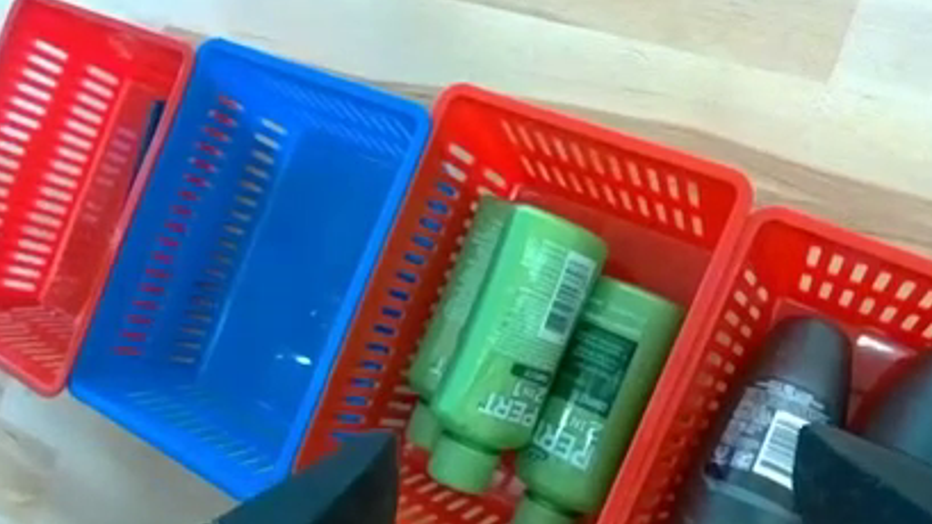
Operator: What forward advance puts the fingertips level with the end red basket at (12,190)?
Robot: About 0.258 m.
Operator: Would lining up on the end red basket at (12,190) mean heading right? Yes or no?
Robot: No.
